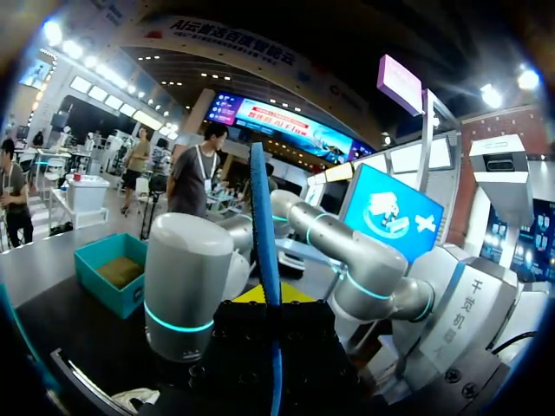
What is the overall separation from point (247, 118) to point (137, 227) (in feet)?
18.022

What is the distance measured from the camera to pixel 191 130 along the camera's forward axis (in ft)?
20.150

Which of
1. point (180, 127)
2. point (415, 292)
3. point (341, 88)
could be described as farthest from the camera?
point (180, 127)

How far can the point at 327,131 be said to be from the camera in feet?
20.384

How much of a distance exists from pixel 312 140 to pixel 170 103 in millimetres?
6266

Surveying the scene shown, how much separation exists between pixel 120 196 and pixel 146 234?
2.113m

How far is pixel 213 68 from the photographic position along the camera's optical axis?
441.7 cm

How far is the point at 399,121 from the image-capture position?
4.057 meters

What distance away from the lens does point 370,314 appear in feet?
1.016

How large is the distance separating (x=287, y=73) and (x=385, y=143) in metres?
3.416

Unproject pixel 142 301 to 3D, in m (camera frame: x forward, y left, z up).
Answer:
(0.517, 0.526, -0.351)

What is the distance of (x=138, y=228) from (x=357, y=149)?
714.7 centimetres

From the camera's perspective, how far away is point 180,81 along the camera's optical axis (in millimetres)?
5089

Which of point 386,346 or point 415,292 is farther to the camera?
point 386,346

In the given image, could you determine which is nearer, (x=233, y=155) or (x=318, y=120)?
(x=318, y=120)

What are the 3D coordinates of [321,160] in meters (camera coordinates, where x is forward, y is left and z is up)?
(6.759, -1.740, 1.987)

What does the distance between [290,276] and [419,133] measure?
459.4cm

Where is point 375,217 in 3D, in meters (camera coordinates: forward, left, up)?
(1.412, -0.846, -0.042)

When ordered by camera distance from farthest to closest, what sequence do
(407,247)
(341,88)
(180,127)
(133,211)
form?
(180,127)
(341,88)
(133,211)
(407,247)

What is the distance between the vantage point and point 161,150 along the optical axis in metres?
5.757

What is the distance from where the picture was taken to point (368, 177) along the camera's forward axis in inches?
55.30

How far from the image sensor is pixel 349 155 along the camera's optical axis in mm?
6315

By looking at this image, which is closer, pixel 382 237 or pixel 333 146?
pixel 382 237
